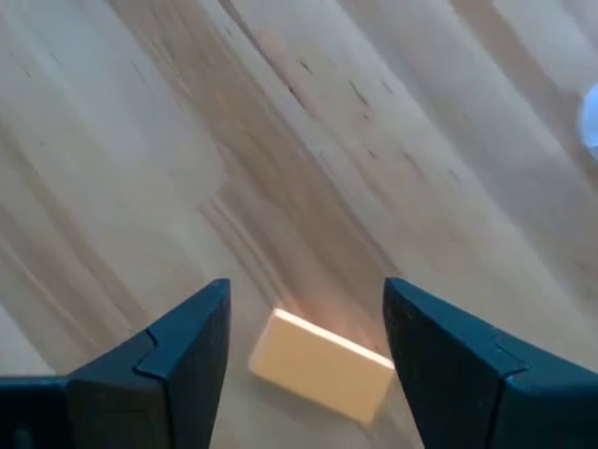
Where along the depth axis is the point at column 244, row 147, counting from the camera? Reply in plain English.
7.8 inches, roughly.
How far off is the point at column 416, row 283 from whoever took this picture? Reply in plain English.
Somewhere near 8.1 inches.
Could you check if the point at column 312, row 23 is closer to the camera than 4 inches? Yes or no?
no
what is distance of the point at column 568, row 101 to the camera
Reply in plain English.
About 8.4 inches.
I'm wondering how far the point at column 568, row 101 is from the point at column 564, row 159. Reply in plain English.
Close to 1.2 inches.
